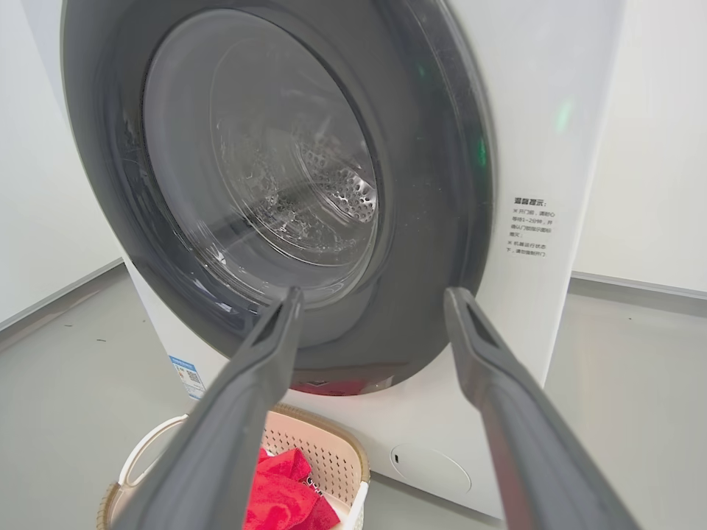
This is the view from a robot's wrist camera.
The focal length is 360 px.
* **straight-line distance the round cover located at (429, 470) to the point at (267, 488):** 0.201 meters.
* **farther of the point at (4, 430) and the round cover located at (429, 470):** The point at (4, 430).
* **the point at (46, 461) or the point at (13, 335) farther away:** The point at (13, 335).
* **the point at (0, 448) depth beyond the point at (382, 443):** 0.190 meters.
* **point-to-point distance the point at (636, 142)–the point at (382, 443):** 0.755 meters.
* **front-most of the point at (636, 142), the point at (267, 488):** The point at (267, 488).
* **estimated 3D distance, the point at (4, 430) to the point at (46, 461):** 0.167 meters.
